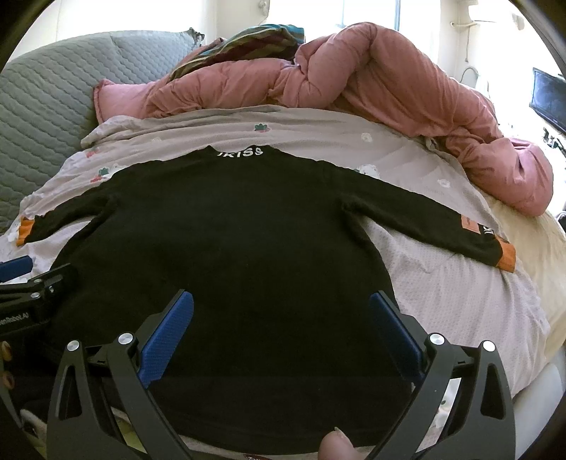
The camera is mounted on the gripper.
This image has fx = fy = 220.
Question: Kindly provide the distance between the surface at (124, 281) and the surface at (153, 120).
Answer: 63.7 cm

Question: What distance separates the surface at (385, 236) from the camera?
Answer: 24.7 cm

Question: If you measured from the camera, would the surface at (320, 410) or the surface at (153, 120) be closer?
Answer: The surface at (320, 410)

